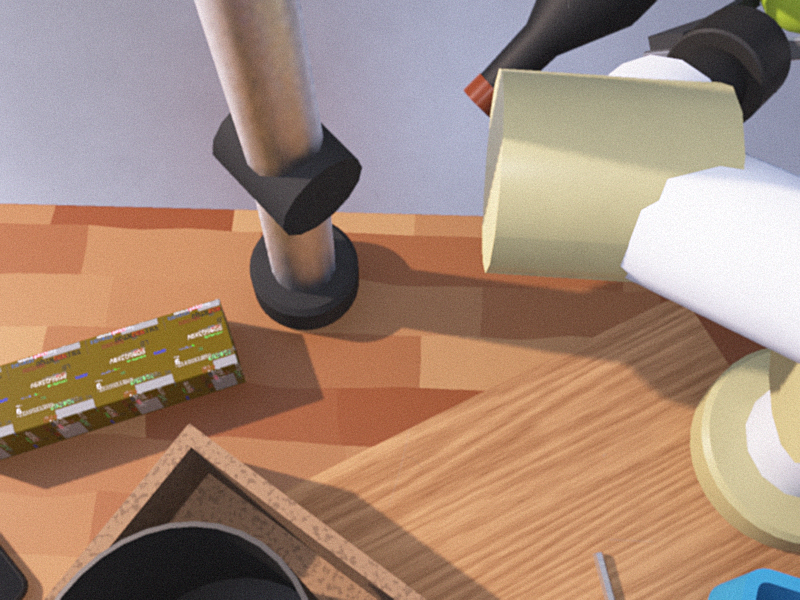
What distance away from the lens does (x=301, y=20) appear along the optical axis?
1.525 ft

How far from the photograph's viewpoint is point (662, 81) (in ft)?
1.659

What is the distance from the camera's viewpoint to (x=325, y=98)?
1518 millimetres

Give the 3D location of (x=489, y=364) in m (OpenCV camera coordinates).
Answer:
(0.064, 0.046, 0.736)

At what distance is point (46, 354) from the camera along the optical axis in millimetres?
687

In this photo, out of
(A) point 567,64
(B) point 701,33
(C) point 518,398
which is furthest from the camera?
(A) point 567,64

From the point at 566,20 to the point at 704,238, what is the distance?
0.965 feet

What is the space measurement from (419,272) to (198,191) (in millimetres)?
767

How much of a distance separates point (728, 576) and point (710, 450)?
85 millimetres

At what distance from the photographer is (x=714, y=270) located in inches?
18.53

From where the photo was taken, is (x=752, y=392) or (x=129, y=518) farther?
(x=752, y=392)

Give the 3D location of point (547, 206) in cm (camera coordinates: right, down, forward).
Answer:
(6.9, -4.3, 48.0)

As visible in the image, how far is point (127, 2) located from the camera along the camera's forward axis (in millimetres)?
1575

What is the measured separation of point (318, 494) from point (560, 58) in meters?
1.031

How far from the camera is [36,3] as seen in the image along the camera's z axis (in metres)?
1.571

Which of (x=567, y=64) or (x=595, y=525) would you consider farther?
(x=567, y=64)

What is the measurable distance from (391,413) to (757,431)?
24.2 centimetres

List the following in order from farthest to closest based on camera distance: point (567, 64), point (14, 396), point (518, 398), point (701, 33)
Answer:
point (567, 64)
point (518, 398)
point (14, 396)
point (701, 33)

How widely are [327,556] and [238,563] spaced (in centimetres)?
5.5

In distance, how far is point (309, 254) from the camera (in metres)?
0.661

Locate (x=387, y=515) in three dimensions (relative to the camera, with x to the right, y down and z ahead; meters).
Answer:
(-0.008, 0.144, 0.693)

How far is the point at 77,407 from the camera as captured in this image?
0.674 m

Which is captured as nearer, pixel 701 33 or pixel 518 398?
pixel 701 33
